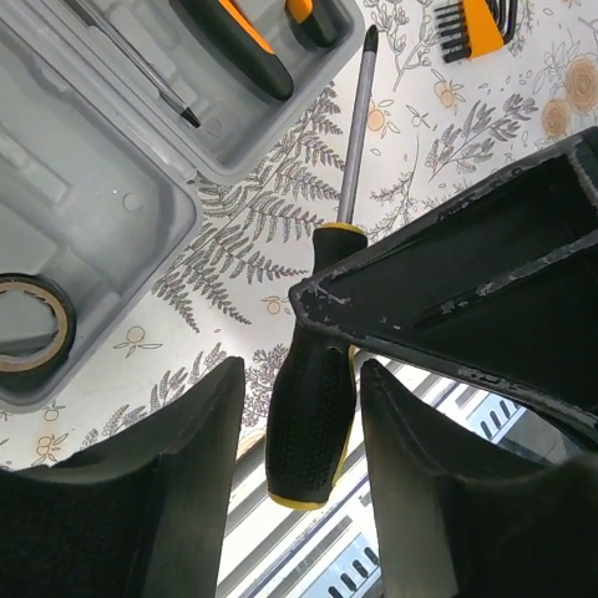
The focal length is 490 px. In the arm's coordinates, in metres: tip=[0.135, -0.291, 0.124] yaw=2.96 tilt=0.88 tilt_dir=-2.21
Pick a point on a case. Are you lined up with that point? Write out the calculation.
Case: pixel (60, 162)
Where the gripper would land if lowered straight down: (299, 366)
Offset right in the picture ≈ -0.060 m
Offset up in the picture ≈ 0.072 m
Picture right, in the arm's axes = (cos(yaw), sin(yaw)) = (cos(2.96), sin(2.96)) = (-0.984, 0.181)
Picture up, in the arm's axes = (-sin(yaw), cos(yaw)) = (-0.181, -0.984)
Move = offset right × picture right + offset up × picture up = -0.060 × (-0.984, 0.181) + 0.072 × (-0.181, -0.984) = (0.046, -0.082) m
Goal = tip + move = (0.135, -0.291) + (0.046, -0.082) = (0.181, -0.373) m
Distance to move = √(0.046² + (-0.082)²) = 0.094 m
Lined up (within 0.02 m)? 0.094 ≥ 0.02, so no
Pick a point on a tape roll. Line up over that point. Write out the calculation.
Tape roll: pixel (13, 327)
Where the gripper would land if lowered straight down: (299, 366)
Offset right in the picture ≈ -0.081 m
Offset up in the picture ≈ 0.003 m
Picture right, in the arm's axes = (cos(yaw), sin(yaw)) = (cos(2.96), sin(2.96)) = (-0.984, 0.181)
Picture up, in the arm's axes = (-sin(yaw), cos(yaw)) = (-0.181, -0.984)
Move = offset right × picture right + offset up × picture up = -0.081 × (-0.984, 0.181) + 0.003 × (-0.181, -0.984) = (0.079, -0.018) m
Goal = tip + move = (0.135, -0.291) + (0.079, -0.018) = (0.214, -0.309) m
Distance to move = √(0.079² + (-0.018)²) = 0.081 m
Already lined up (within 0.02 m)? 0.081 ≥ 0.02, so no
